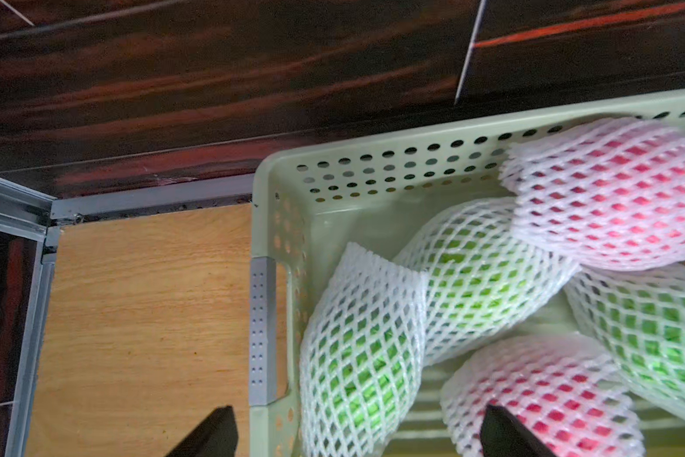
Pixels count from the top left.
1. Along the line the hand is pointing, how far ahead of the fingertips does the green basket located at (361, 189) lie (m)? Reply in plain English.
Moving straight along its axis, the tool tip reaches the level of the green basket located at (361, 189) after 0.160 meters.
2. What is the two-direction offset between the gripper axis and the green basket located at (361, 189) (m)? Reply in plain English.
The alignment correction needed for the green basket located at (361, 189) in the gripper's own frame is 0.007 meters to the right and 0.029 meters up.
